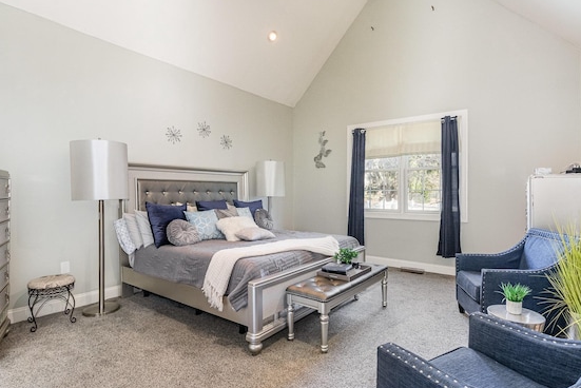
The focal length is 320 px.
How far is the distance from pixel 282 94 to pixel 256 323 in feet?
14.3

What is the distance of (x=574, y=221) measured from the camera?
3.00 m

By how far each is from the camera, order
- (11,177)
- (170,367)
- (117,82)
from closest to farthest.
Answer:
(170,367), (11,177), (117,82)

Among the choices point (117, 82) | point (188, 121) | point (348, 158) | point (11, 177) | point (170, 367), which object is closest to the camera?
point (170, 367)

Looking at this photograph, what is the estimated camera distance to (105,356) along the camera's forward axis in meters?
2.32

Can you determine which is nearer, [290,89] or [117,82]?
[117,82]

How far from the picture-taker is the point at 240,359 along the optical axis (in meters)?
2.26

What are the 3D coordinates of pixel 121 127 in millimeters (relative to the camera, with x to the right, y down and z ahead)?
(-1946, -773, 3707)

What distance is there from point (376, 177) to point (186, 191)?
9.78ft

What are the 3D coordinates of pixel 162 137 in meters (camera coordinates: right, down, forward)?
(-1.63, -0.72, 4.11)

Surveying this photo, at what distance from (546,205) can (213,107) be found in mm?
4258

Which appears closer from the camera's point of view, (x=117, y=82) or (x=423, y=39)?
(x=117, y=82)

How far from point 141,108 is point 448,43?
13.7ft

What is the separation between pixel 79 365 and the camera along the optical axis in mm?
2214

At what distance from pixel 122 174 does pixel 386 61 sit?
410 centimetres

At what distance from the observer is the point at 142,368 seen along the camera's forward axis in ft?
7.09

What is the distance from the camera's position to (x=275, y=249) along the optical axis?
2828 mm

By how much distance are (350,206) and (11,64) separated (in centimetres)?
447

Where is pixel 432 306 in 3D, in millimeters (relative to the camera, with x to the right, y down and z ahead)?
(1476, 1163, 3259)

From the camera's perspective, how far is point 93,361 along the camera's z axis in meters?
2.27

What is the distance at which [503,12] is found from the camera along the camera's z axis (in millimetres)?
3986

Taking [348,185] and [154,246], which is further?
[348,185]

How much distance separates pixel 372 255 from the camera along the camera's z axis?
5.16 m
